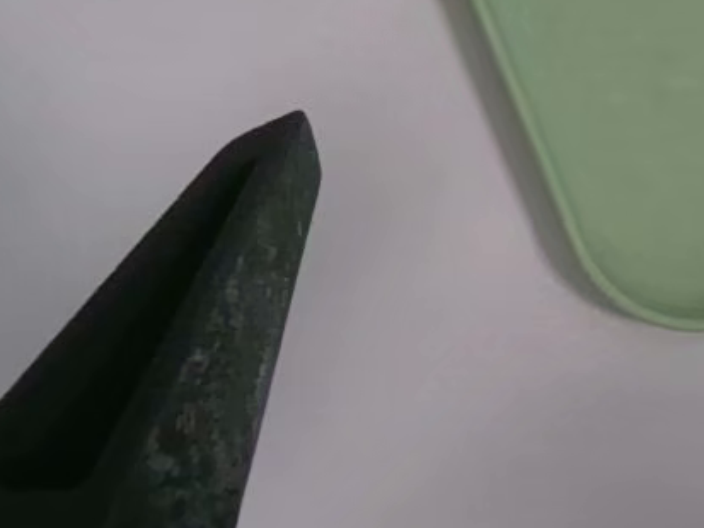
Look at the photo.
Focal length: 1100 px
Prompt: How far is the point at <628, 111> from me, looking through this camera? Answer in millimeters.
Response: 279

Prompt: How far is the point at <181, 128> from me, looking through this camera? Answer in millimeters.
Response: 294

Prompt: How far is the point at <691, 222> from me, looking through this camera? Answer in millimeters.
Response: 277

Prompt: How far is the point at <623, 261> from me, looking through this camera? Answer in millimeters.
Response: 279

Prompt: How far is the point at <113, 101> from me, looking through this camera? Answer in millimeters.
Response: 297

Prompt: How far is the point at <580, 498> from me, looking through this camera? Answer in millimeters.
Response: 282

